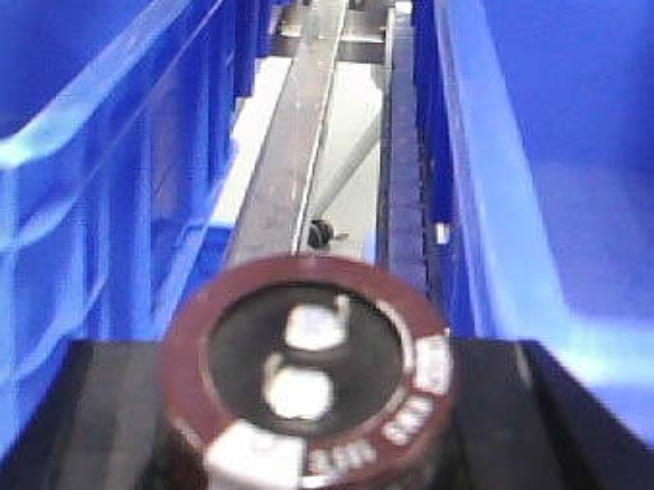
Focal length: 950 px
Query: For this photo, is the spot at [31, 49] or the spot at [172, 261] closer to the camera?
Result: The spot at [172, 261]
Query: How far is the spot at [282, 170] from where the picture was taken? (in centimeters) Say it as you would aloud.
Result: Sixty centimetres
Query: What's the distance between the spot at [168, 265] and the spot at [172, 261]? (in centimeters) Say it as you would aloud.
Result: One centimetre
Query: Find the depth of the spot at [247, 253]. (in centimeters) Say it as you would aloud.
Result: Fifty-one centimetres
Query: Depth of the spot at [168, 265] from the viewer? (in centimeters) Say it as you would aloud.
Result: Fifty centimetres
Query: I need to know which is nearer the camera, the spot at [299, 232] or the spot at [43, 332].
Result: The spot at [43, 332]
